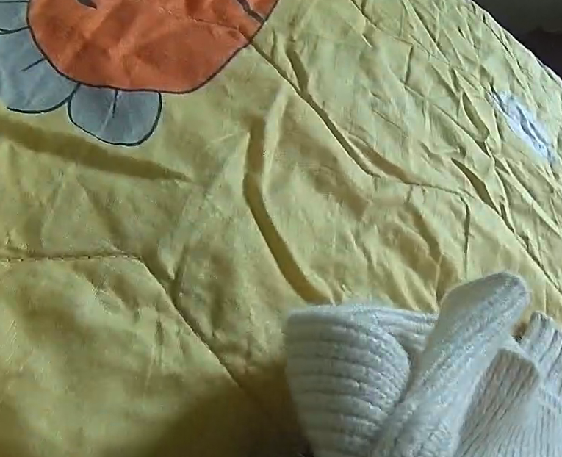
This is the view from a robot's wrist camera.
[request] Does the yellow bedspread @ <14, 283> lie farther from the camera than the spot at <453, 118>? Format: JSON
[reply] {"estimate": false}
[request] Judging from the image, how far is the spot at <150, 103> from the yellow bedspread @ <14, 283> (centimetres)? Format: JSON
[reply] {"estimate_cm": 8.6}
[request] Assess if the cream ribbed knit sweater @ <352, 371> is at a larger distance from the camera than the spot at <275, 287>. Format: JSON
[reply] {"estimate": false}
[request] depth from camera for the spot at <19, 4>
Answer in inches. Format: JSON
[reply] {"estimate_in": 7.3}
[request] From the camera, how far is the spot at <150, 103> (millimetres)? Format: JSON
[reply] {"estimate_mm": 195}
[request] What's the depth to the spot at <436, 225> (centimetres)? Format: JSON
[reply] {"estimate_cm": 24.6}
